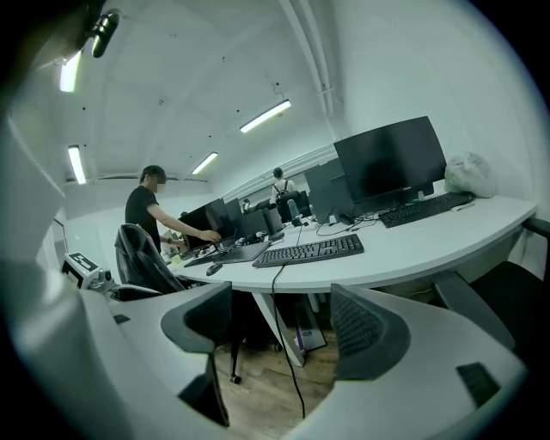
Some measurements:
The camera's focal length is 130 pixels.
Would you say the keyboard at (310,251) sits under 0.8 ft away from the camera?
No
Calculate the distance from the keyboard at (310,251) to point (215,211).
About 3.0 ft apart.
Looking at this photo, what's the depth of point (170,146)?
The depth is 8.7 ft.
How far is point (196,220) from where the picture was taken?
Depth: 3.7 ft.
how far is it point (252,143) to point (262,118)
Roughly 4.5 ft in a straight line.
